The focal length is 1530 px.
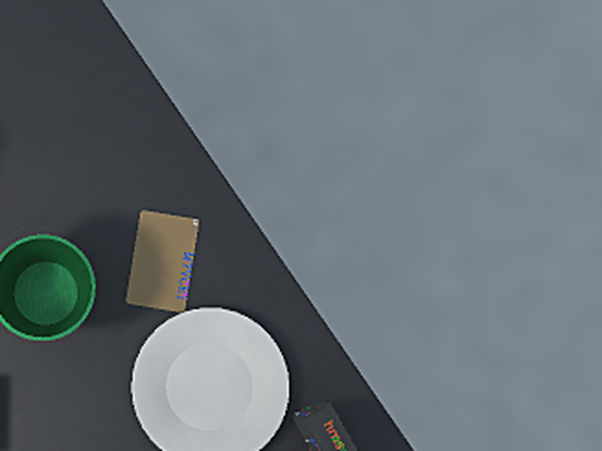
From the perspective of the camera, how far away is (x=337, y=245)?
89.95 inches

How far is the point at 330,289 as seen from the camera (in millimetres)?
2277

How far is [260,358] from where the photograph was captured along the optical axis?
4.533 ft

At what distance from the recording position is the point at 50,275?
4.498ft

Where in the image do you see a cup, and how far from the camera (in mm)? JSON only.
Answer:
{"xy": [41, 288], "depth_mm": 1369}

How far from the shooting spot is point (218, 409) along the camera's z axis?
1379 millimetres

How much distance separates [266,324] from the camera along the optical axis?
139.6 centimetres

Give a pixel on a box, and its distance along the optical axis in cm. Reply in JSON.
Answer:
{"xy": [330, 444], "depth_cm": 130.0}
